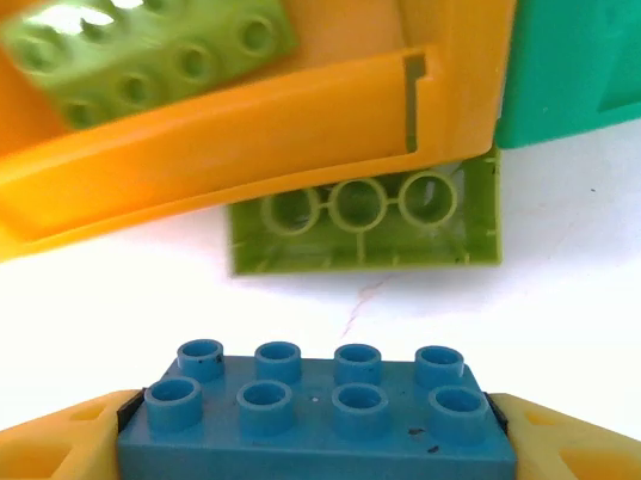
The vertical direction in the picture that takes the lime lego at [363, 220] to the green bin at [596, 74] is up.
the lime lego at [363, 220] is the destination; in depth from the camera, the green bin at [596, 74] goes farther
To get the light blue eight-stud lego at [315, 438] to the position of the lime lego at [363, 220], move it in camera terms 0.5 in to the right, 1.4 in up and 1.5 in forward.
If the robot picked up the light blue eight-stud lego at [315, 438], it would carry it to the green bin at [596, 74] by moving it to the right in the frame.
